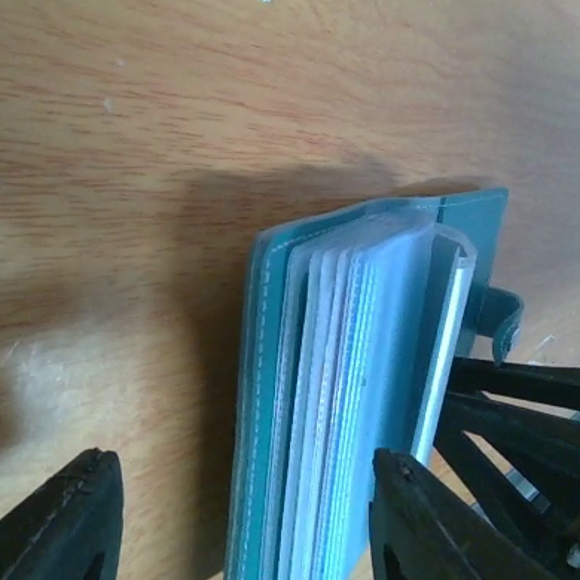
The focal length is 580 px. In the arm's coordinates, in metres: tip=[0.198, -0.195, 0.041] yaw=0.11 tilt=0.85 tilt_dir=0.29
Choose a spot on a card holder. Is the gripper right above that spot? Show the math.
Card holder: at (371, 292)
Spot straight below the gripper: (121, 409)
Offset right in the picture ≈ 0.039 m
Offset up in the picture ≈ 0.023 m
Picture right, in the arm's axes = (cos(yaw), sin(yaw)) = (cos(0.11), sin(0.11)) = (0.994, 0.110)
Picture up, in the arm's axes = (-sin(yaw), cos(yaw)) = (-0.110, 0.994)
Move = offset right × picture right + offset up × picture up = 0.039 × (0.994, 0.110) + 0.023 × (-0.110, 0.994) = (0.036, 0.027) m
Target = tip + move = (0.198, -0.195) + (0.036, 0.027) = (0.234, -0.168) m
Distance to move = √(0.036² + 0.027²) = 0.045 m
Lined up (within 0.02 m)? 0.045 ≥ 0.02, so no
